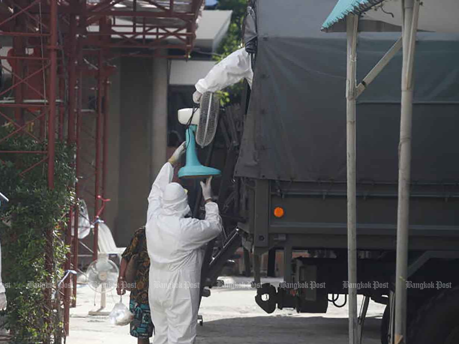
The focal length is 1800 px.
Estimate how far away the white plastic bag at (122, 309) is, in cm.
1979.7
